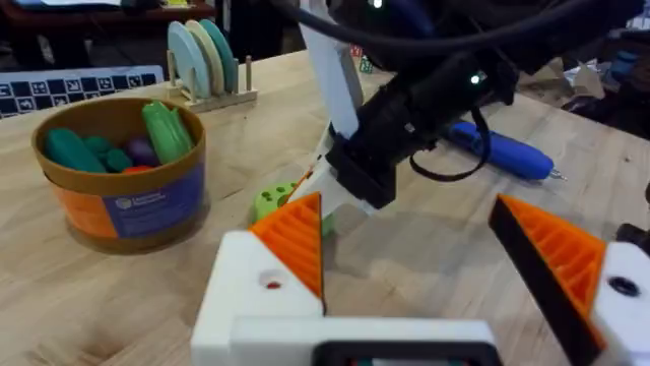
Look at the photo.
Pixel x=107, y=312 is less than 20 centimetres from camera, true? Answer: No.
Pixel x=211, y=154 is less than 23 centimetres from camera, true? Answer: No.
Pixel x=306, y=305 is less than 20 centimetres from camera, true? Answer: Yes.
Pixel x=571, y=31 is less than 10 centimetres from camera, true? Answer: No.
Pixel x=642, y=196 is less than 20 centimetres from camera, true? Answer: No.
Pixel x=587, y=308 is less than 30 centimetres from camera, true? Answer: Yes.
